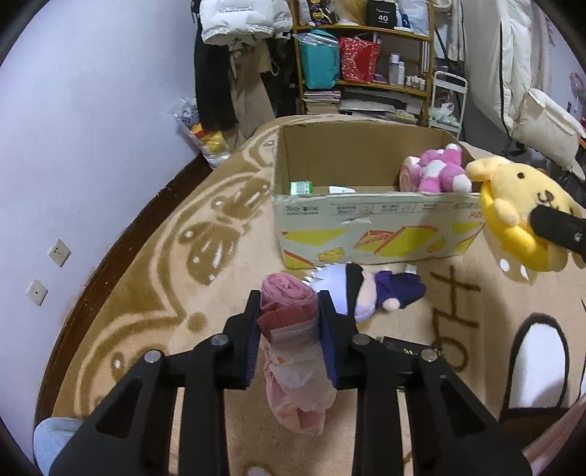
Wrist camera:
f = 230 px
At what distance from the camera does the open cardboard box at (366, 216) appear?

18.4 centimeters

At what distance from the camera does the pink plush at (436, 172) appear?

19.5 centimeters

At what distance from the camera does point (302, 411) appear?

9.2 centimeters

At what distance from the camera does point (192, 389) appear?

4.9 centimeters

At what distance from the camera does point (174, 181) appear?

112.5 centimeters

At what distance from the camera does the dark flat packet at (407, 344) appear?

17.1 centimeters

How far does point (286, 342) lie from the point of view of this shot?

9.3 centimeters

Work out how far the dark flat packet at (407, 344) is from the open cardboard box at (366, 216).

12.4 centimeters

